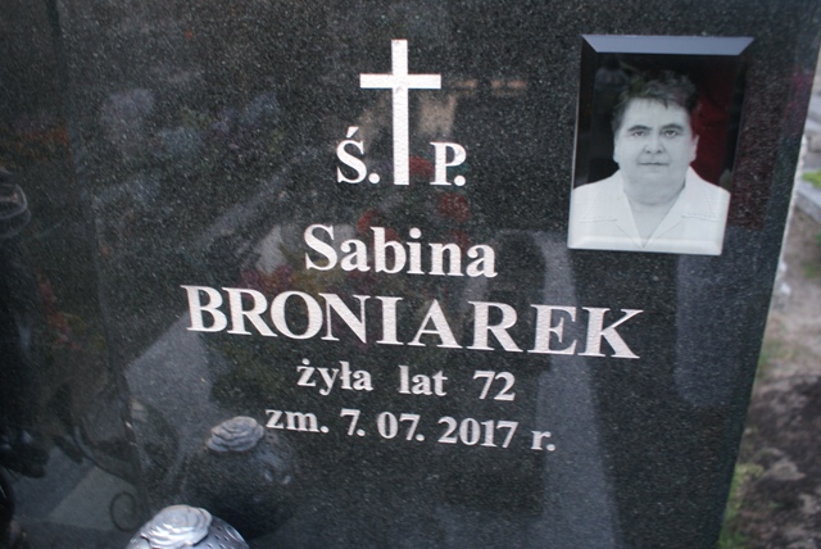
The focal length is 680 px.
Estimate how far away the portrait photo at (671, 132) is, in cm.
57.2
